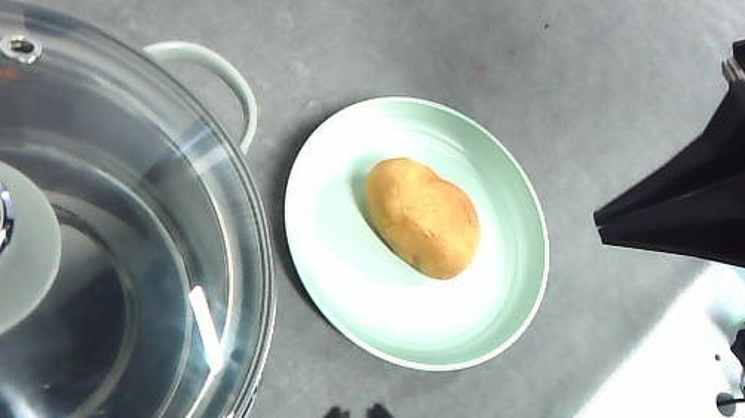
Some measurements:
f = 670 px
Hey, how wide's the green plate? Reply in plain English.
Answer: The real width of the green plate is roughly 8.0in.
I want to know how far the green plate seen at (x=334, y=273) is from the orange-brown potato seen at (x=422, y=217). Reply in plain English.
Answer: Taking depth into account, the green plate and the orange-brown potato are 2.9in apart.
